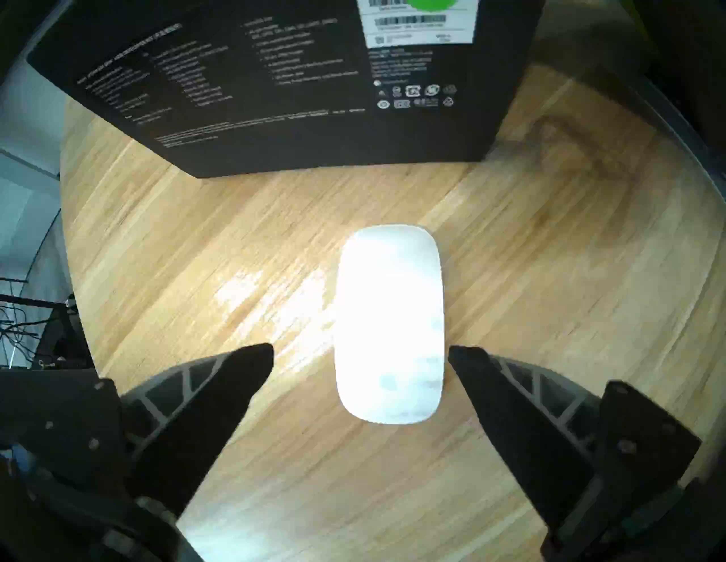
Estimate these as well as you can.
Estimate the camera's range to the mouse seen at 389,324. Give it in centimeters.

About 15.4 cm from the camera.

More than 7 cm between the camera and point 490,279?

Yep

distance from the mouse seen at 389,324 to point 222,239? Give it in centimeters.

About 13.2 cm.

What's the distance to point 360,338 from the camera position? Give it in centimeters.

It's roughly 15.7 cm from the lens.

